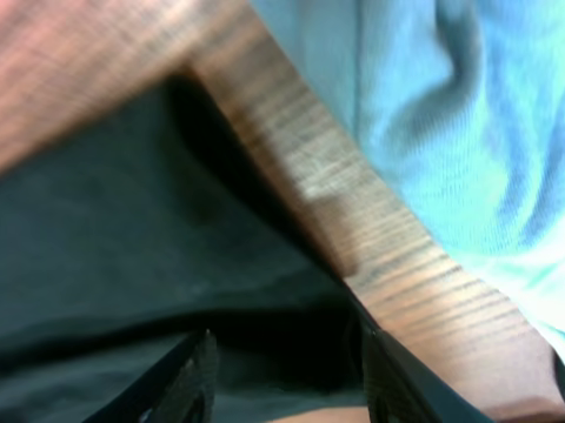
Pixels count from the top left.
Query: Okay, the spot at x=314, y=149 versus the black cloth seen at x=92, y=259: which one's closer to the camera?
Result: The spot at x=314, y=149.
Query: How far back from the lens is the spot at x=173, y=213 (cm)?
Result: 13.6 cm.
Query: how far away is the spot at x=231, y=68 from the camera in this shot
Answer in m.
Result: 0.101 m.
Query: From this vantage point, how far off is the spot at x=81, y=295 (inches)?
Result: 6.6 in.
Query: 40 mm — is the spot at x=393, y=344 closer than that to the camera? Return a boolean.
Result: False
